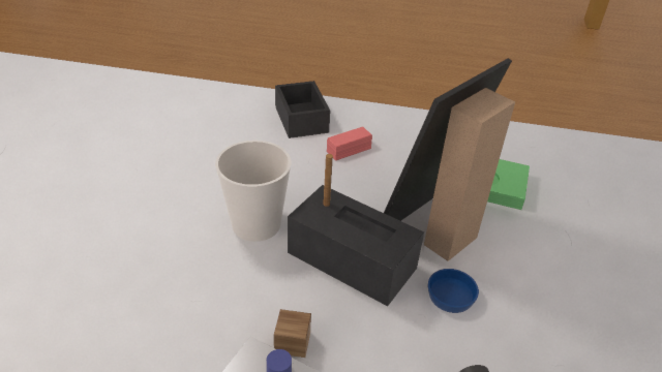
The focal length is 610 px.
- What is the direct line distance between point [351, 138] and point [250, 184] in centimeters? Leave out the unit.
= 16.8
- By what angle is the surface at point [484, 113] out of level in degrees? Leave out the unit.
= 1
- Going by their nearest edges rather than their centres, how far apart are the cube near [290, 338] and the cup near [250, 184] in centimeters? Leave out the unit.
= 11.8
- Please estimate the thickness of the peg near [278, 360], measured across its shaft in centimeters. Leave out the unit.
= 2.2
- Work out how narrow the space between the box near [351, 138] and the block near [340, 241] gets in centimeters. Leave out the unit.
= 11.7
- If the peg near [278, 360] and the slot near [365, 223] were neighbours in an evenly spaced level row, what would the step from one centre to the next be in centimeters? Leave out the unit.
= 17.5
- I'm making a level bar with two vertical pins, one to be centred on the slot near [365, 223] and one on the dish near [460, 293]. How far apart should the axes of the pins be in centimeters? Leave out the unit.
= 10.5
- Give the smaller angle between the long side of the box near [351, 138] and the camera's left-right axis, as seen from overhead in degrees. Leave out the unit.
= 32
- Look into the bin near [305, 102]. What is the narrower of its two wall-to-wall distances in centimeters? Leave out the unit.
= 4.8
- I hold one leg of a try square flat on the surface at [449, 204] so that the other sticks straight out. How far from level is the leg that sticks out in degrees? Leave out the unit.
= 0
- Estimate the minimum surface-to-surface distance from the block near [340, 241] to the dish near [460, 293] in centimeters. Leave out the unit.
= 2.1
